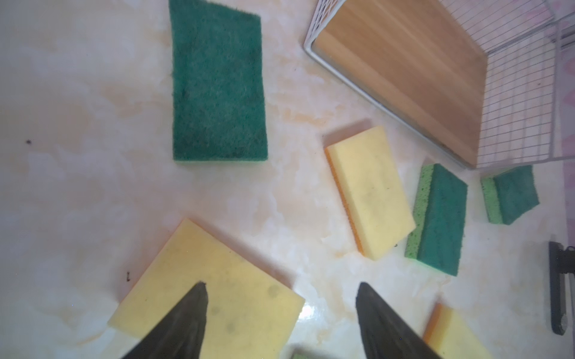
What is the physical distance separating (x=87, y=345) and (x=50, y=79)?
0.540 ft

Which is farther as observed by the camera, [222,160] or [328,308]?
[328,308]

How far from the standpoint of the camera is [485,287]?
30.1cm

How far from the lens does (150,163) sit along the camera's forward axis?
150mm

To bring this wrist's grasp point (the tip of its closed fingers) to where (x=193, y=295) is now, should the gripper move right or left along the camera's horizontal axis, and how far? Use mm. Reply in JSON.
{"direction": "left", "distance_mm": 35}

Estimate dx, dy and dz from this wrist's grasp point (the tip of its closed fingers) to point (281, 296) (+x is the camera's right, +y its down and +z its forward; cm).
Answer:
(0.2, 3.8, 6.9)

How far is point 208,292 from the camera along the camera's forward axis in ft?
0.474

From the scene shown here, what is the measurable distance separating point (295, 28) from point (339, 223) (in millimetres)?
195

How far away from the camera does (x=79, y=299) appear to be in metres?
0.129

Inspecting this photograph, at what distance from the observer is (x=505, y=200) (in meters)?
0.302

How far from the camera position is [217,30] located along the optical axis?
0.508ft

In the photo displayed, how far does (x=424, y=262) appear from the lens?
0.227 meters

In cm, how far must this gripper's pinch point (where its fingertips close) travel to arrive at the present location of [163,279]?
8.5

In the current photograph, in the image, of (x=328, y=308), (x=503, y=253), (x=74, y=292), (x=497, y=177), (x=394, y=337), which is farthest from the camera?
(x=503, y=253)

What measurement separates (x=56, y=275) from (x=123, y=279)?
1.42 inches

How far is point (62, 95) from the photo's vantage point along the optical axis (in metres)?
0.133

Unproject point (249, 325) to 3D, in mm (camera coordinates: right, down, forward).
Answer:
(-23, 105, 154)

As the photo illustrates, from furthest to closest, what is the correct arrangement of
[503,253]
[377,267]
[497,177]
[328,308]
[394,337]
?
[503,253] > [497,177] > [377,267] > [328,308] > [394,337]

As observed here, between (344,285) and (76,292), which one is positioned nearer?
(76,292)

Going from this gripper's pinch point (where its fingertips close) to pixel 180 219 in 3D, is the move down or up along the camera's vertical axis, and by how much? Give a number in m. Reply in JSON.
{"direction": "up", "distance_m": 0.022}

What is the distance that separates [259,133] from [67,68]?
13.5 centimetres

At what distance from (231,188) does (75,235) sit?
0.105m

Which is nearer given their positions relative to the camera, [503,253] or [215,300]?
[215,300]

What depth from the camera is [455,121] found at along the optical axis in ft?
0.916

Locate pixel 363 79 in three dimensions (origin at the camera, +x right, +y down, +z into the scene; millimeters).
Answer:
(92, -103, 221)

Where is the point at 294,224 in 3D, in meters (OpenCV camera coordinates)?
(0.014, 0.040, 0.190)

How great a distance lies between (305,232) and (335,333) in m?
0.099
